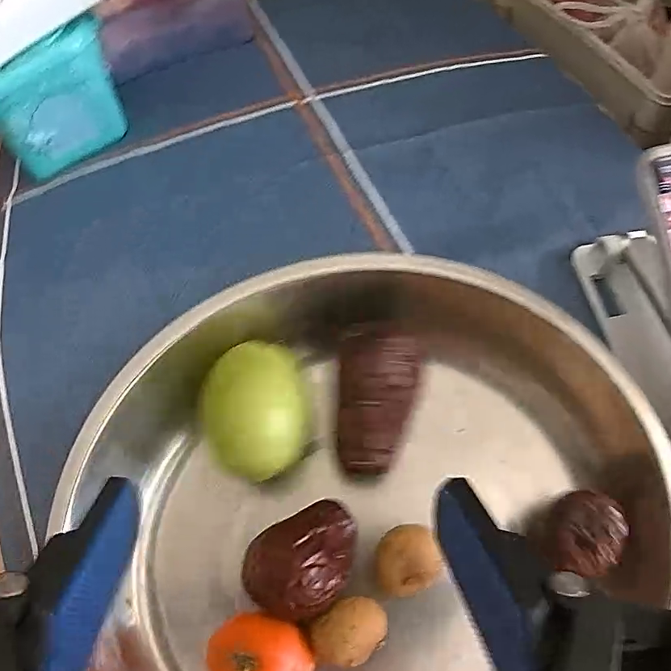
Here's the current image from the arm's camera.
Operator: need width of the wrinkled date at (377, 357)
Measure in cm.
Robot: 2.8 cm
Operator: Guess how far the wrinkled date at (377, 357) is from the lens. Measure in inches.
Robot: 7.0 in
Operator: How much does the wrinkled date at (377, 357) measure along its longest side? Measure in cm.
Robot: 5.6 cm
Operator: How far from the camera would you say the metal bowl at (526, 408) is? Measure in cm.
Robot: 18.5 cm
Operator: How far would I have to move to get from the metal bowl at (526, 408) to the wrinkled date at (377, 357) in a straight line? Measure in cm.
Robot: 6.8 cm
